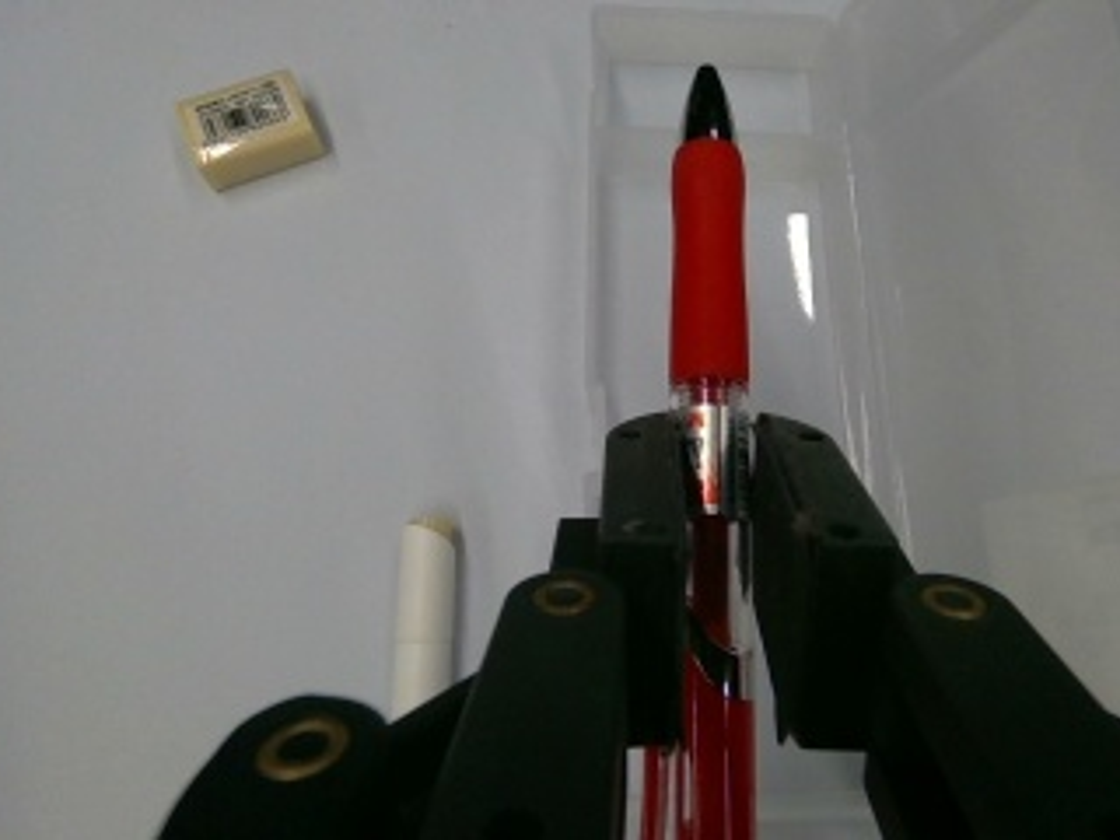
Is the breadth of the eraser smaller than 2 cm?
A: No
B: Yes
A
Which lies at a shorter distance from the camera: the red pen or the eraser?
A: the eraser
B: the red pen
B
